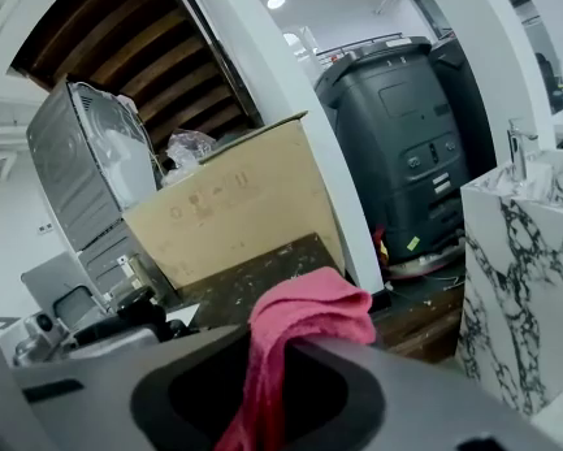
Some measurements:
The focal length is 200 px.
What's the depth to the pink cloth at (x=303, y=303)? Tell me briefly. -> 10.1 cm or so.
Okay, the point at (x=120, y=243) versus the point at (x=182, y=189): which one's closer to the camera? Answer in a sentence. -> It looks like the point at (x=182, y=189) is nearer.
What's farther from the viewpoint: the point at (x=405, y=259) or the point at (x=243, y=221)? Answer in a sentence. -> The point at (x=405, y=259) is the farther one.
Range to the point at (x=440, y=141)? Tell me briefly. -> Estimated at 68.3 cm.
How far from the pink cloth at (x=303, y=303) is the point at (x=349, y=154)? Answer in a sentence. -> It's about 85.5 cm.
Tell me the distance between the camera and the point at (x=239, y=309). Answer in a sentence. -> It's about 30.8 cm away.
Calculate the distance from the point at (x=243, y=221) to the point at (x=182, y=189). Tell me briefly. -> Best guess: 16.0 cm.
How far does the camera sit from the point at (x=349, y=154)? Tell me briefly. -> Around 82.4 cm.
